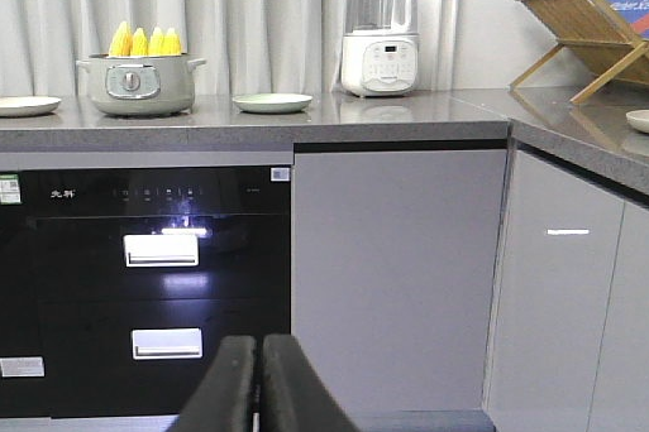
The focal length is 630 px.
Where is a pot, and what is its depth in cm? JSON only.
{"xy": [135, 86], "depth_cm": 138.6}
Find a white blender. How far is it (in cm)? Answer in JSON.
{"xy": [380, 42], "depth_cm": 168.1}
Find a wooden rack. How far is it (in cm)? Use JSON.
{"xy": [585, 24], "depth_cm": 154.4}
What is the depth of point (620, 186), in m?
0.987
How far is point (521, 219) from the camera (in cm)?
130.0
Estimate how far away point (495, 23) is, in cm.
187.4
